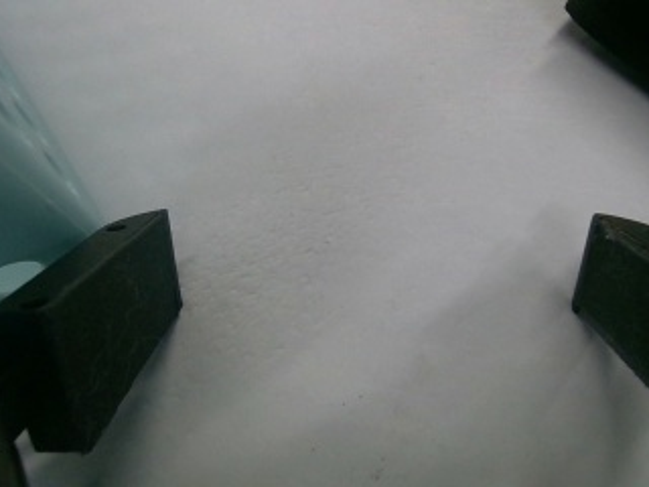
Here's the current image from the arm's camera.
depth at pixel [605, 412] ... 3 inches
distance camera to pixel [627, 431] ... 3 inches
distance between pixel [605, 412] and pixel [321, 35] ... 5 inches
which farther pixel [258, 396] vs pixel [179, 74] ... pixel [179, 74]
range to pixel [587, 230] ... 4 inches
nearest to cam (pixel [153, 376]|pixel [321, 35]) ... pixel [153, 376]
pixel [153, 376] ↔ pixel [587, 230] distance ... 4 inches
